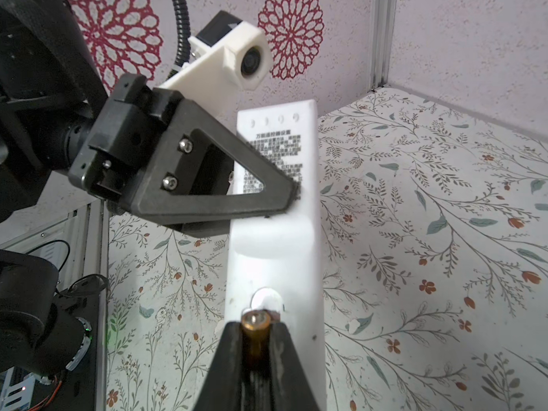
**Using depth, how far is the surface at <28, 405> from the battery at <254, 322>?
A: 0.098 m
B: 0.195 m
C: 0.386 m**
C

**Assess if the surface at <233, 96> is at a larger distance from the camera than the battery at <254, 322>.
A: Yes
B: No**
A

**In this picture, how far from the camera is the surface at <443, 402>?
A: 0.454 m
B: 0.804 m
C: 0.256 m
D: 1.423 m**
C

